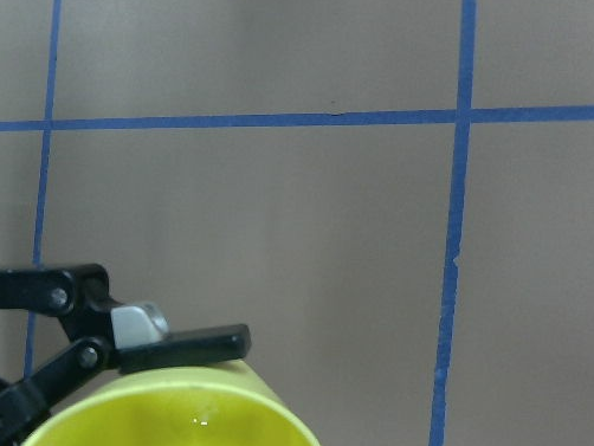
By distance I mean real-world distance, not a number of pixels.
est. distance the spot at pixel (456, 189) to the spot at pixel (77, 46): 389 mm
est. distance the spot at pixel (574, 309) to the spot at pixel (457, 320): 74 mm
est. distance the spot at pixel (89, 215) to the spot at pixel (357, 343): 285 mm
nearer to lens (the spot at pixel (456, 189) / the spot at pixel (89, 215)): the spot at pixel (456, 189)
the spot at pixel (357, 343) vs the spot at pixel (77, 46) farther: the spot at pixel (77, 46)
measured depth of the spot at pixel (574, 309): 370 mm
the spot at pixel (499, 283) camera distance: 386 mm
range to the spot at pixel (457, 320): 395 mm
